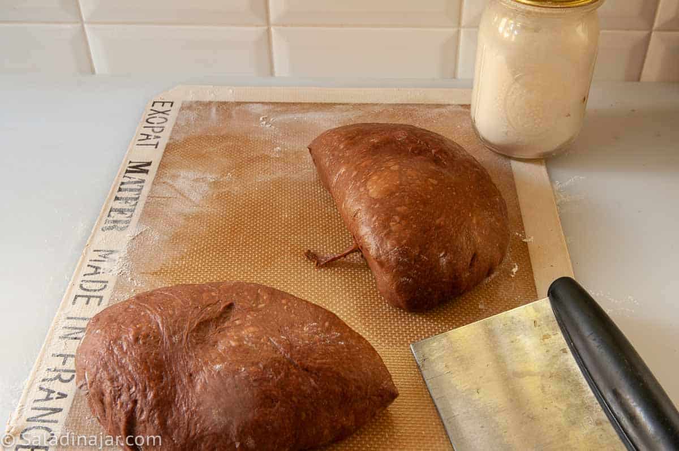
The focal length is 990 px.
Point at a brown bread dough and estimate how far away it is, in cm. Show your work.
Position in the image: (413, 209)
Endpoints: (332, 129), (482, 278)
Span in the image = √((482 − 332)² + (278 − 129)²) = 211 px
Physical span ≈ 14.0 cm
Depth = focal length × physical span ÷ span in the image = 990 × 14.0 ÷ 211 = 65.7 cm
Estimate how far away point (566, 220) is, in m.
0.718
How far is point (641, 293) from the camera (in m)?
0.660
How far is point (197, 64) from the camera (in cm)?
85.9
